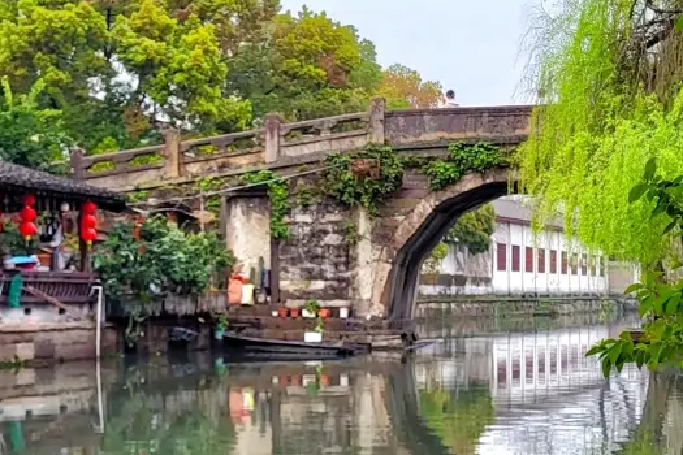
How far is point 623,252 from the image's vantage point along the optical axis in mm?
9456

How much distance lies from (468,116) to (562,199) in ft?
28.9

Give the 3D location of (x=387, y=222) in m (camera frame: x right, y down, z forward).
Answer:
(0.74, -0.07, 19.95)

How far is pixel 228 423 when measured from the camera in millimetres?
10560

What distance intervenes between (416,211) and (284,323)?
2.82 m

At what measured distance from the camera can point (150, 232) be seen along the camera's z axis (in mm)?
18305

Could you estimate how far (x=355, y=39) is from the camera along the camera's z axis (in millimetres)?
30279

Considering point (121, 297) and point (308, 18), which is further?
point (308, 18)

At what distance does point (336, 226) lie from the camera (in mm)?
20144

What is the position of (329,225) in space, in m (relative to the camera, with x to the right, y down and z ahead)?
(-0.20, -0.03, 20.14)

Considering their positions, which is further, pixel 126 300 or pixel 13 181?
pixel 126 300

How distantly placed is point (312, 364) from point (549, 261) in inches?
1108

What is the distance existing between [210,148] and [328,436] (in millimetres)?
13025

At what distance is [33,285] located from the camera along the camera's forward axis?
1566 centimetres

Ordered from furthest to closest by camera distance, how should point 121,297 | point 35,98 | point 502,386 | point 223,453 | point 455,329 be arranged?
point 455,329
point 35,98
point 121,297
point 502,386
point 223,453

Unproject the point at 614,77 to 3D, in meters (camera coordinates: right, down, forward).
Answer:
(2.26, -1.25, 10.25)

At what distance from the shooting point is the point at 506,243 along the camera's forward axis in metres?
39.7

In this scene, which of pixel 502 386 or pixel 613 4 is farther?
pixel 502 386

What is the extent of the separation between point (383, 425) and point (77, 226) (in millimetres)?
9455

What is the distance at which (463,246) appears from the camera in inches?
1402

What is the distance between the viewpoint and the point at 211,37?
23065mm

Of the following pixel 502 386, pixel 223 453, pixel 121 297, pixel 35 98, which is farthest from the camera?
pixel 35 98

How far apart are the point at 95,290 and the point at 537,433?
8856 mm
